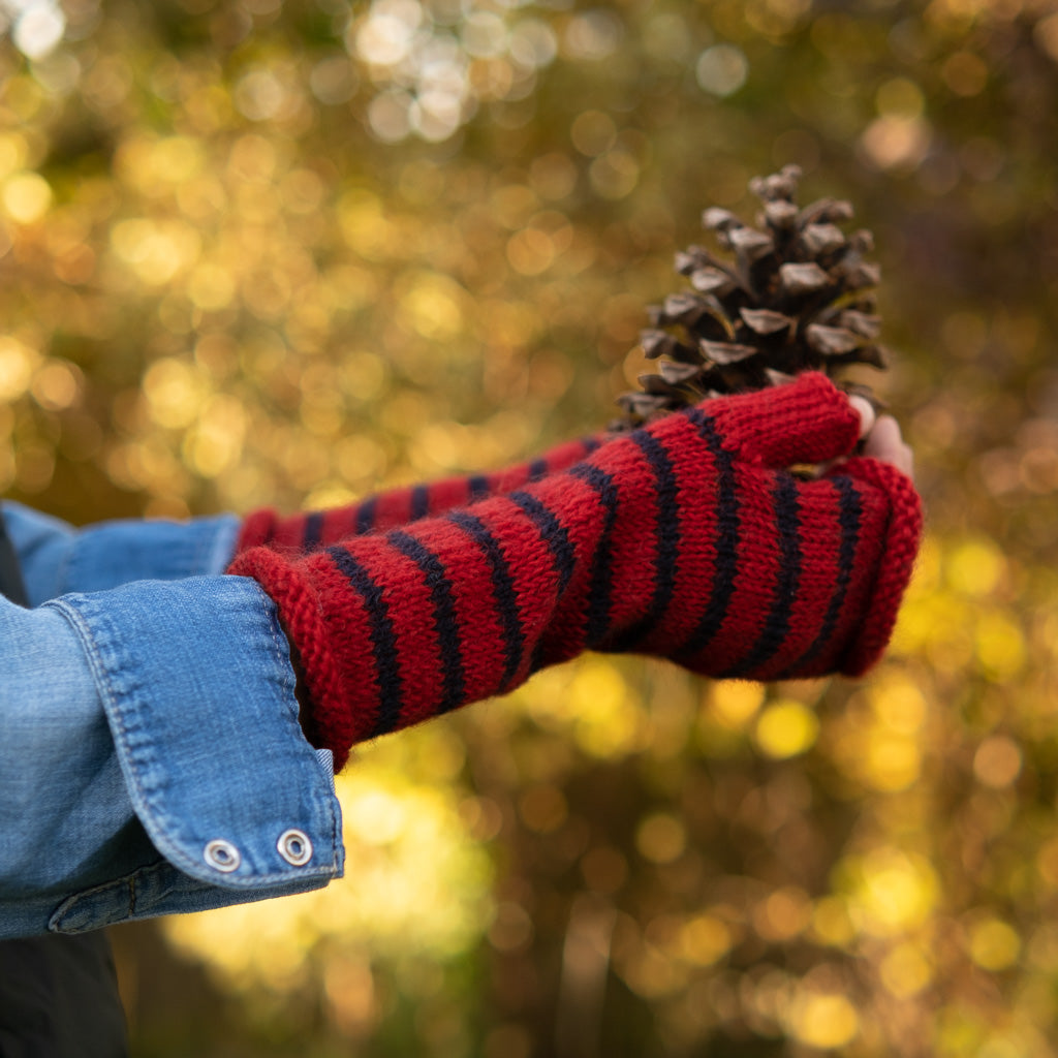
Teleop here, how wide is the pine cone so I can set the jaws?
9.2 cm
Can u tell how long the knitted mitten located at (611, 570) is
21.1 cm
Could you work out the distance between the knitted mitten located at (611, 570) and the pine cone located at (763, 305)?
11.9 cm
